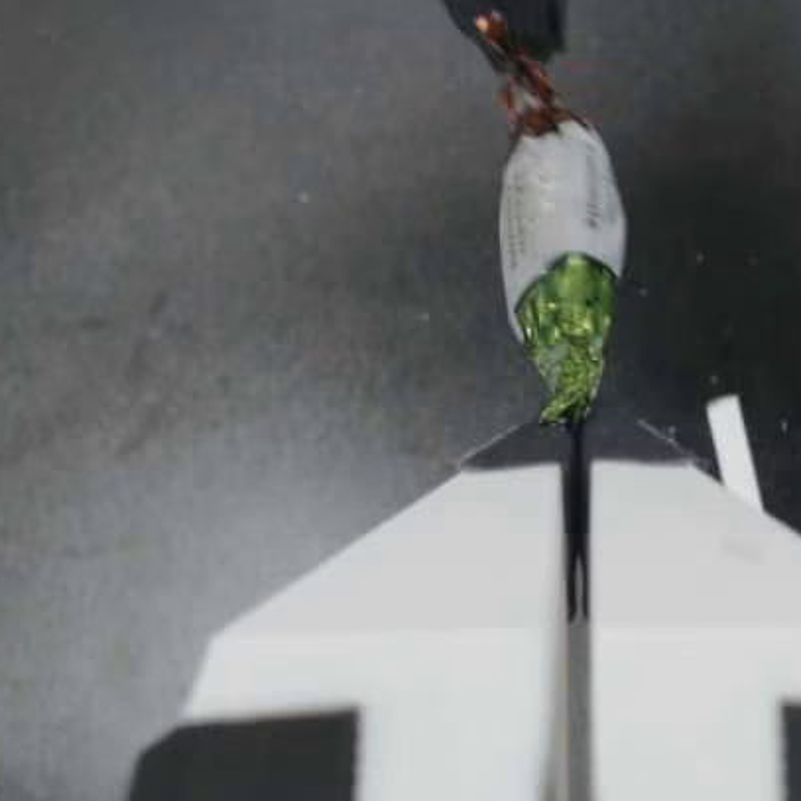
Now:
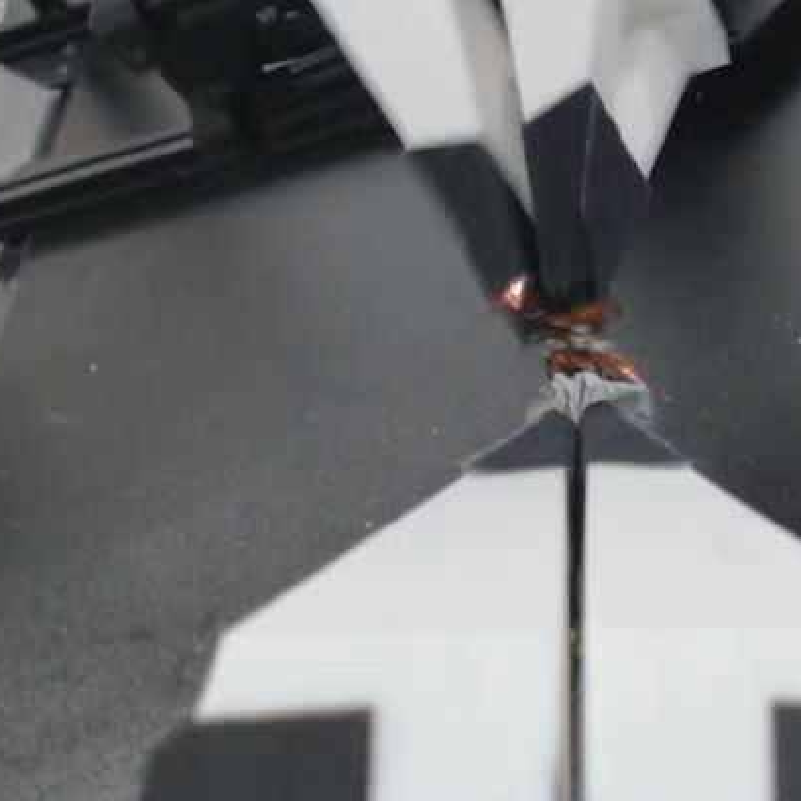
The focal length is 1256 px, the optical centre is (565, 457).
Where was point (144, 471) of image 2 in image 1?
[65, 150]
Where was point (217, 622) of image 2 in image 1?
[168, 308]
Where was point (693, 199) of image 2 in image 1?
out of view
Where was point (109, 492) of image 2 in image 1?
[32, 176]
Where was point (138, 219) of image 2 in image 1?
out of view
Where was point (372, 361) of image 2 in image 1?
[285, 15]
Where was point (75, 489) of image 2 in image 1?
out of view
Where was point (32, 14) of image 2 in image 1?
out of view
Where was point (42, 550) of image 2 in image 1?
out of view
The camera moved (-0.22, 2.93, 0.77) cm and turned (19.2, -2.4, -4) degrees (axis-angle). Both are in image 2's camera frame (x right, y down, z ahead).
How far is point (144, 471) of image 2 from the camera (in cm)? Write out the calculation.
Same point in image 1: (65, 150)
Lens distortion: small
With the camera's turn undone = (65, 150) rotated by (-19.2, 2.4, 4) degrees = (145, 547)
Parallax in y = 547 - 471 = 76 px
Pixels from centre = 547 - 457 = 90 px
Depth = (focal length * move down - pixels from centre * move ahead) / parallax = (1256 * 2.93 - 90 * 0.77) / 76 = (3680.08 - 69.3) / 76 = 3610.78 / 76 = 47.5 cm
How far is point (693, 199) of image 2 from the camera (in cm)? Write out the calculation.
Same point in image 1: out of view, so can't triangulate
Depth: about 49.2 cm
